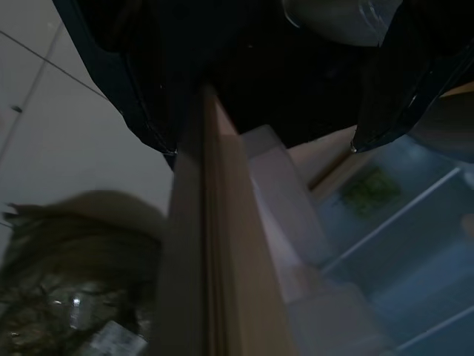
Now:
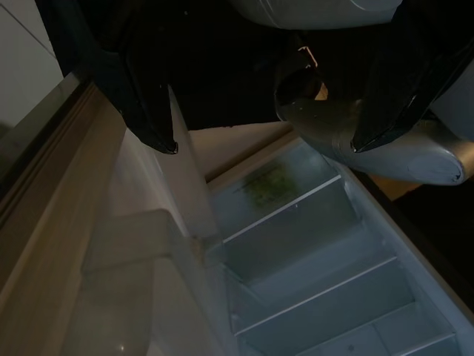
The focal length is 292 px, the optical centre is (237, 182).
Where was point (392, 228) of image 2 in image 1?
out of view
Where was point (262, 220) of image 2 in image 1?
[373, 232]
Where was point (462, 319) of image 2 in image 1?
out of view
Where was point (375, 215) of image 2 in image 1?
out of view
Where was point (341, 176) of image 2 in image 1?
[460, 170]
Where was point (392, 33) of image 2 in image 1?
on the gripper
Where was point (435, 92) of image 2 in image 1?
on the gripper
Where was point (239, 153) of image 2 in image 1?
[328, 163]
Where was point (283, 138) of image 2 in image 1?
hidden
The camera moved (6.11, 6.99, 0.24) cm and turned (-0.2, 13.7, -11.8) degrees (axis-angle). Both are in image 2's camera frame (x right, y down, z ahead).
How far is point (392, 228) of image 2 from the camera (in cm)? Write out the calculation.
Same point in image 1: out of view, so can't triangulate
Depth ≈ 54.7 cm
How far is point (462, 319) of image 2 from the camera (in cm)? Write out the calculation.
Same point in image 1: out of view, so can't triangulate
Depth ≈ 42.9 cm
